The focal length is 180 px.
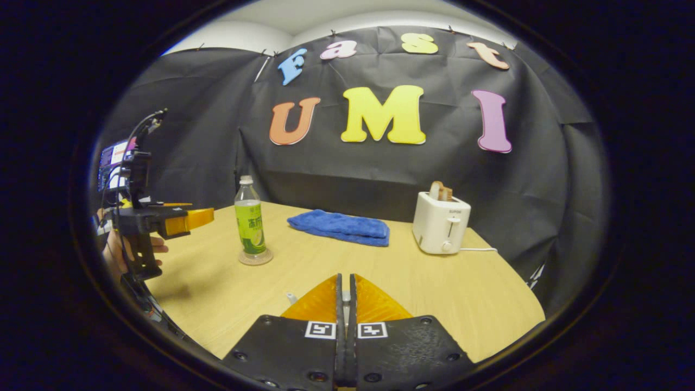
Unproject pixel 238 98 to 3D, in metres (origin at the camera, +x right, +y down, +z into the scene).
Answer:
(-0.724, -0.754, 0.752)

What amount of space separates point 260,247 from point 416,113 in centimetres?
72.7

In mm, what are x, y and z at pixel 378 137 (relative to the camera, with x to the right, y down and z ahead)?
(117, -282, 642)

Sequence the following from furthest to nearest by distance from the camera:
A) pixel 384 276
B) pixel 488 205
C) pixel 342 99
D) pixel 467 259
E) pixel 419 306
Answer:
pixel 342 99
pixel 488 205
pixel 467 259
pixel 384 276
pixel 419 306

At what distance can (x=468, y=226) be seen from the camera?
23.22 inches

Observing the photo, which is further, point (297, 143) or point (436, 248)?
point (297, 143)

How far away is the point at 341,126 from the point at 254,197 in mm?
528

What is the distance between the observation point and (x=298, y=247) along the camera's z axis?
17.75 inches

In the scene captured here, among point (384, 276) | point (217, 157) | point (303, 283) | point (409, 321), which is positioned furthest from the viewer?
point (217, 157)

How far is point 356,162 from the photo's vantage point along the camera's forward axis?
691 millimetres

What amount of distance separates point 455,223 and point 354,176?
445mm

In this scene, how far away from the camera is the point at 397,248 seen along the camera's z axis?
0.479 m

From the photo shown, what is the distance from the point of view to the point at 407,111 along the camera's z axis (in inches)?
22.40

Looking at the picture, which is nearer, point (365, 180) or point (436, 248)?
point (436, 248)

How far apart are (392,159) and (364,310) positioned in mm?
627

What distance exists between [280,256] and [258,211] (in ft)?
0.471

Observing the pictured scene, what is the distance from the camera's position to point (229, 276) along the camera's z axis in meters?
0.268

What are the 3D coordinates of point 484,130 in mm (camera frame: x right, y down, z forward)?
(505, -296, 435)

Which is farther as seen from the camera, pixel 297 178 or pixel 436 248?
pixel 297 178

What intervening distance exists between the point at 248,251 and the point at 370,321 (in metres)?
0.374

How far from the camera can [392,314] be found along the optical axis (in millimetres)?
78

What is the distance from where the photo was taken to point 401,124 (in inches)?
23.31

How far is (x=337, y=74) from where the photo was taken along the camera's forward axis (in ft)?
2.098
